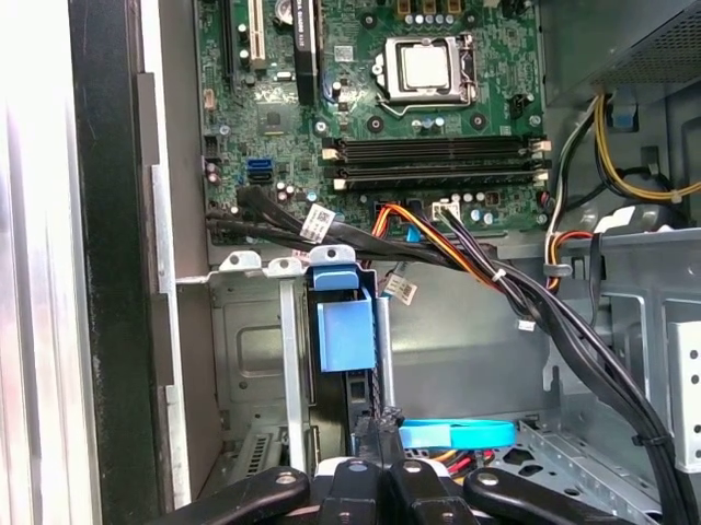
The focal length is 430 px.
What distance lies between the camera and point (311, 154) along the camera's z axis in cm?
30.5

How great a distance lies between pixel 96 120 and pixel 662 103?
0.394 m

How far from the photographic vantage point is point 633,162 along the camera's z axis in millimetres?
337

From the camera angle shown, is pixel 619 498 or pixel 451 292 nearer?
pixel 619 498

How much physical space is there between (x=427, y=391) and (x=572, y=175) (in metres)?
0.199

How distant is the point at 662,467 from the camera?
199mm

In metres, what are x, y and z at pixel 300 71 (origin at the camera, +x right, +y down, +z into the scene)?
(-0.028, -0.109, 0.239)

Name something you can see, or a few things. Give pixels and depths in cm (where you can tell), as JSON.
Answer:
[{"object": "disk", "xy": [345, 334], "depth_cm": 16.6}, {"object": "flat blue cable", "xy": [456, 434]}, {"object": "drive cage", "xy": [246, 327], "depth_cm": 31.5}]

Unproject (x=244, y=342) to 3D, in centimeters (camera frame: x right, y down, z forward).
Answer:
(-7.7, 5.5, 31.5)

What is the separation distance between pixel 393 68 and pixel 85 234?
0.795 feet

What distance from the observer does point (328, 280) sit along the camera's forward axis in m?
0.161

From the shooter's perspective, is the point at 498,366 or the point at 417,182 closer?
the point at 417,182

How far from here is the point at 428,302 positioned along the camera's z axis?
332 mm

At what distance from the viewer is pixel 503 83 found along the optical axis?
0.318m

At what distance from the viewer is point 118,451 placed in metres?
0.141

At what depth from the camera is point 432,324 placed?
0.332 m

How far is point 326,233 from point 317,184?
0.255 feet

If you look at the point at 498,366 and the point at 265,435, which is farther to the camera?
the point at 498,366
